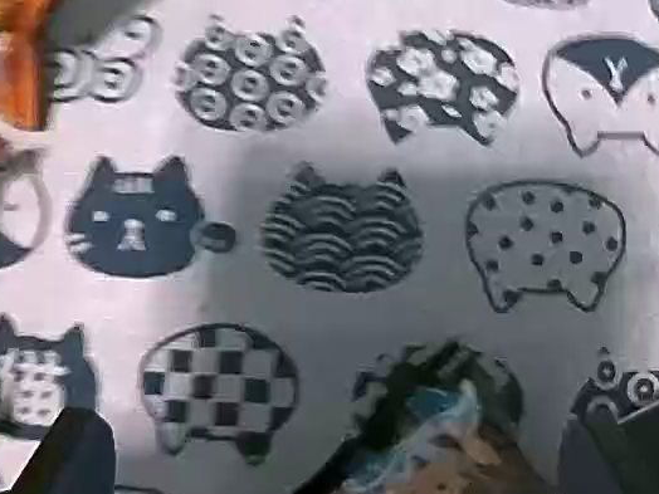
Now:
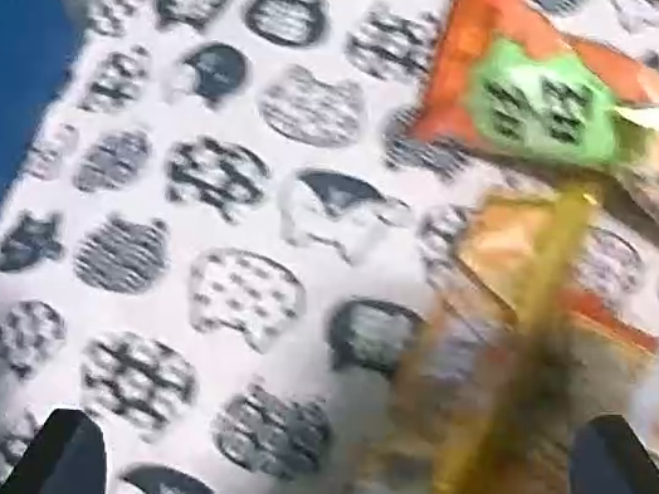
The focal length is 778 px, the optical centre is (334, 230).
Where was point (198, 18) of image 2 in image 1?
out of view
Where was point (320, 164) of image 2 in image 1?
out of view
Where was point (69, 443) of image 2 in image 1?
on the gripper
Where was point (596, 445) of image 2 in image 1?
on the gripper
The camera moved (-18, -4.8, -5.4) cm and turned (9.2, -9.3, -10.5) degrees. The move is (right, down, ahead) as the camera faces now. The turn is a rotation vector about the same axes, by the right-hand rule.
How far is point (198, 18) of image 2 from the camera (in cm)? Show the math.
In image 1: out of view, so can't triangulate
Depth by eye: about 35.1 cm
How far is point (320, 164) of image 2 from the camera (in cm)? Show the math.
In image 1: out of view, so can't triangulate
Depth by eye: about 31.7 cm
